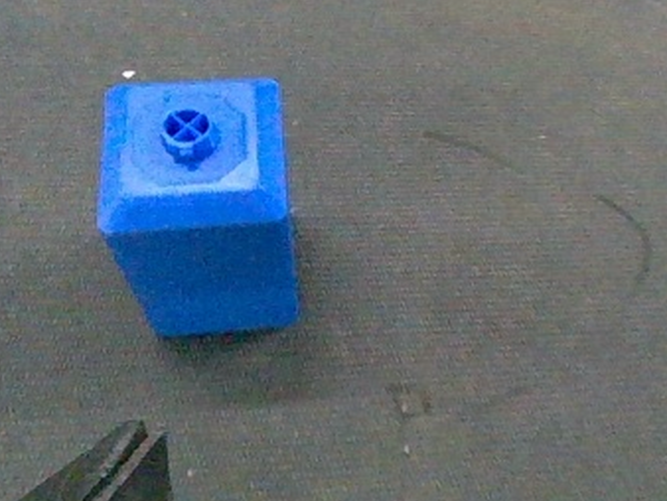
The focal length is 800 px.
**How far is point (300,344) from where the picture was taken? Round it. Don't use digits.**
ten inches

**So which is further, point (289,233) or point (180,58)?**
point (180,58)

**At what distance from the camera does point (328,87) appear? Round it. Don't use digits.**
twelve inches

**Identify whichever of point (265,18) and point (123,192) lies farther from the camera.**
point (265,18)

**Could you estimate how far point (612,99) is from the camera? Round it. Don't use digits.**
twelve inches

**how far away is point (123,192) from point (180,58)
Round it. Don't use digits.**
five inches

**How far is it from point (328,87) over to point (300,344)? Round it. Don't use digits.**
four inches

